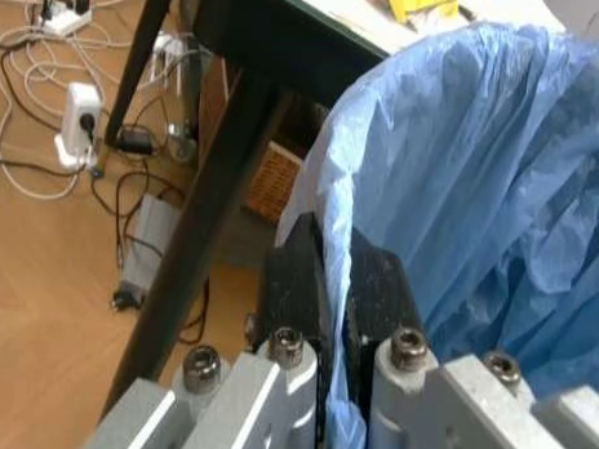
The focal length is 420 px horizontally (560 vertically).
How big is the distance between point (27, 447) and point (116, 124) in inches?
23.68

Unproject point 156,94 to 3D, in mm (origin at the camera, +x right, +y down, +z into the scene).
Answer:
(-513, -350, 1496)

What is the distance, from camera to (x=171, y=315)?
423 mm

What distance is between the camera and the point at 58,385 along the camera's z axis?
79.9cm

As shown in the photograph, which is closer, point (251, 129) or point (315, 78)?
point (315, 78)

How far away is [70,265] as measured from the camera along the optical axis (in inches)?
37.62

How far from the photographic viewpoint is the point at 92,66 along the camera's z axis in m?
1.403

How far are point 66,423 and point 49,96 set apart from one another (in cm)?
78.8

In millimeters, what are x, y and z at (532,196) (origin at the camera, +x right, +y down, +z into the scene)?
(105, -9, 190)

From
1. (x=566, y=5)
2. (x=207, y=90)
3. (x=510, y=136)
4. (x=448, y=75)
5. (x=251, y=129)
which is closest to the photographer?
(x=448, y=75)

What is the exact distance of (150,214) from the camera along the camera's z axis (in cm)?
110.3

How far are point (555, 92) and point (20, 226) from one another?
3.532 feet

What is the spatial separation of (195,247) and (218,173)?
0.208ft

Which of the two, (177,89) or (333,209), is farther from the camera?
(177,89)

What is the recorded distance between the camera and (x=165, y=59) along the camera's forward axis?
1.635 m

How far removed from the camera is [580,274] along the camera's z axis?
197 mm

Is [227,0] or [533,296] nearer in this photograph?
[533,296]

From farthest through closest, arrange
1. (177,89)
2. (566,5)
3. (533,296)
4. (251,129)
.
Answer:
(566,5), (177,89), (251,129), (533,296)

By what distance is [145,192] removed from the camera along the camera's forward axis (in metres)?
1.202

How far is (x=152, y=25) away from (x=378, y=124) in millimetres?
905

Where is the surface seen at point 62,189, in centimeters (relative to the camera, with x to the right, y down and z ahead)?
(-61.3, -6.9, 106.2)

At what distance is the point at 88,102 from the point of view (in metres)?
1.058

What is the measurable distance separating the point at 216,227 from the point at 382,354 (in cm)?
32.0
